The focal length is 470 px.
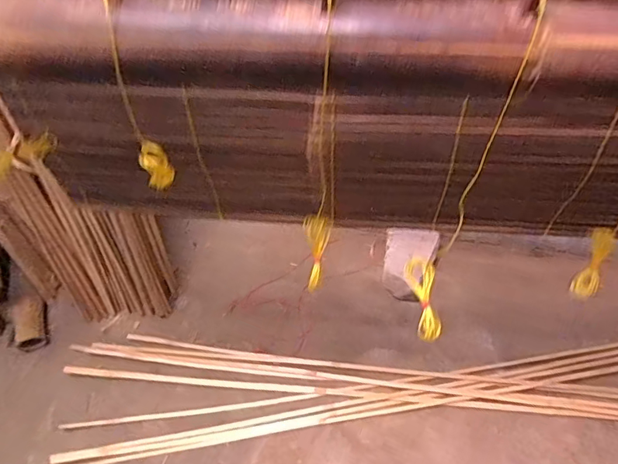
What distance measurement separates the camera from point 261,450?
1015 mm

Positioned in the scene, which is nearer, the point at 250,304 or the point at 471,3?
the point at 471,3

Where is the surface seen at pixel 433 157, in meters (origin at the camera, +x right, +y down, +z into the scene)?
(0.145, -0.087, 0.549)

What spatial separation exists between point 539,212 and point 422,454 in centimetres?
62.3

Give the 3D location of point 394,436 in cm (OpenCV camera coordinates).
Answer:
(18.5, 44.2, 101.4)

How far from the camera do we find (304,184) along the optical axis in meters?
0.61

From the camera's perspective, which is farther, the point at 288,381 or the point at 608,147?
the point at 288,381

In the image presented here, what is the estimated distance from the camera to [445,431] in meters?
1.01

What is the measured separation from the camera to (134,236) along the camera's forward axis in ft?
3.57

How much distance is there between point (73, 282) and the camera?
1141mm

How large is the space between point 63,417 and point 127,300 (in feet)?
0.95

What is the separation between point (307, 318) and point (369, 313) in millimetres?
157

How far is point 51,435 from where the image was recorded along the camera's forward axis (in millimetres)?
1035

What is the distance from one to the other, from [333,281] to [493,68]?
0.94 m

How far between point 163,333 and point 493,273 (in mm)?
857

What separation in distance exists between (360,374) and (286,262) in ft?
1.20

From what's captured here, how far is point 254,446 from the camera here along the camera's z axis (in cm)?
101.9

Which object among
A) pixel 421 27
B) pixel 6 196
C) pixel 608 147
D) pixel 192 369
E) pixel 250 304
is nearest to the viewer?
pixel 421 27

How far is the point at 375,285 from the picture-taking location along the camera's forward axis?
1230 mm

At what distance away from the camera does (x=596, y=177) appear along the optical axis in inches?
21.90

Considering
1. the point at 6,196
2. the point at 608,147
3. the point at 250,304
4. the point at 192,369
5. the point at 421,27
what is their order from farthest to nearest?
1. the point at 250,304
2. the point at 192,369
3. the point at 6,196
4. the point at 608,147
5. the point at 421,27

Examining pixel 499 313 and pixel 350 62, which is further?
pixel 499 313

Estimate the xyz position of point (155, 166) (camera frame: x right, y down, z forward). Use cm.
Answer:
(-14.5, -6.2, 44.4)
